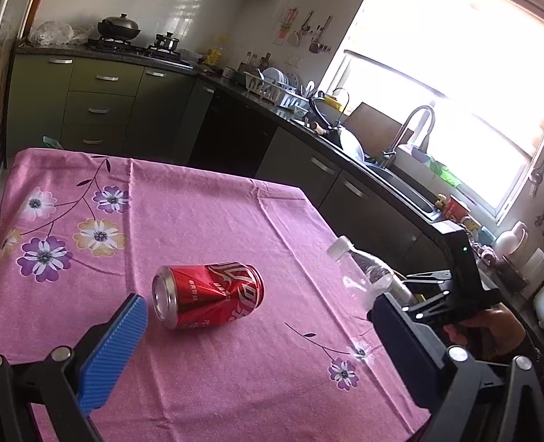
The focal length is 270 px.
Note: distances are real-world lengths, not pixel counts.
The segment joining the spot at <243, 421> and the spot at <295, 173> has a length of 110.2 cm.
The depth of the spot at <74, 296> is 22.3 cm.
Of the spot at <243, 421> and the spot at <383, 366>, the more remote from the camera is the spot at <383, 366>.
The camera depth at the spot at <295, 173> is 122.2 cm.
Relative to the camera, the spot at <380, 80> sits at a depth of 151.1 cm.
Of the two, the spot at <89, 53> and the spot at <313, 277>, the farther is the spot at <89, 53>.
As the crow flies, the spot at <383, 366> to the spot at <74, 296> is 41.0 cm.
